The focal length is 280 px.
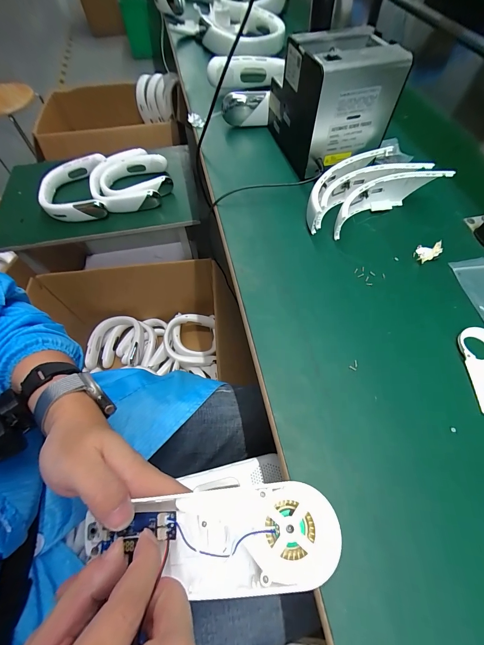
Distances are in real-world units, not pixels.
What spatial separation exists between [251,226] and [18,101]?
1.579 meters

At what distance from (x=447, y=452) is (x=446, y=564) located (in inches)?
3.39

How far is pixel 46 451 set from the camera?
0.192 metres

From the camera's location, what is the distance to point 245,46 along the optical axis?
60.2 centimetres

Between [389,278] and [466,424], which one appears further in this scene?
[389,278]

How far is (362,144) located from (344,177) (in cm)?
9.4

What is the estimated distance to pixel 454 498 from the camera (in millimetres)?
241

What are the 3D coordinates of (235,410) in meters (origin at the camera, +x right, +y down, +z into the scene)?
(-0.010, 0.138, 0.435)

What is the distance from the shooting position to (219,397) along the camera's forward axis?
1.468ft

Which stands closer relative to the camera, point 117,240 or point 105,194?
point 105,194

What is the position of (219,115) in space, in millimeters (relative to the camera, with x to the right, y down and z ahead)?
(-45, -414, 551)

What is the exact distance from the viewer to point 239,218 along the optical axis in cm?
42.8

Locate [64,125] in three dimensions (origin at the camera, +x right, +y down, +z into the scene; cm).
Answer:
(-86.8, -96.6, 135.2)

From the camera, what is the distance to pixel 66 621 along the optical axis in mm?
143

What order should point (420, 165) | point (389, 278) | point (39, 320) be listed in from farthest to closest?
point (420, 165), point (389, 278), point (39, 320)

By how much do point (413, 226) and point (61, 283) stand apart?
110.2 centimetres

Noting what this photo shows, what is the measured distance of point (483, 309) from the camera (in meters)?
0.328

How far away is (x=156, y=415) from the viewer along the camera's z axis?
39.6cm

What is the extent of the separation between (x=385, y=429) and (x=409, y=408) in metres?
0.035

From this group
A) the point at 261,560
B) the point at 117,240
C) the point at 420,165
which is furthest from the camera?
the point at 117,240

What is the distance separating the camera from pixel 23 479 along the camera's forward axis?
0.271 meters

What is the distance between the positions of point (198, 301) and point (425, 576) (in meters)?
0.966

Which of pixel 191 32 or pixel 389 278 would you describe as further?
pixel 191 32
